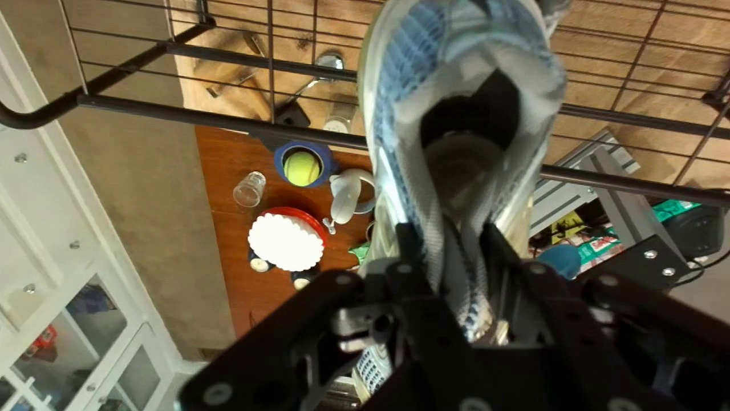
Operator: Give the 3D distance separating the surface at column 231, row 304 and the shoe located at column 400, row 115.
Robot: 1056 mm.
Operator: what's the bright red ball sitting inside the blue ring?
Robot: the ball in the blue ring is actually yellow-green, and it looks like a tennis ball.
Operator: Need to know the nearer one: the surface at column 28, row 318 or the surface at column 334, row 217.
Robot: The surface at column 334, row 217.
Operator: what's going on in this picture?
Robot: a black gripper is holding a light blue and white sneaker by a dark wire rack, with a tennis ball, a clear cup and other odds and ends in the background.
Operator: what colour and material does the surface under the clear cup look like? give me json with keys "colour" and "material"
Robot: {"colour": "reddish brown", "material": "wood"}
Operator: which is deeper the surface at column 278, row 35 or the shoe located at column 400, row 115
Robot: The surface at column 278, row 35.
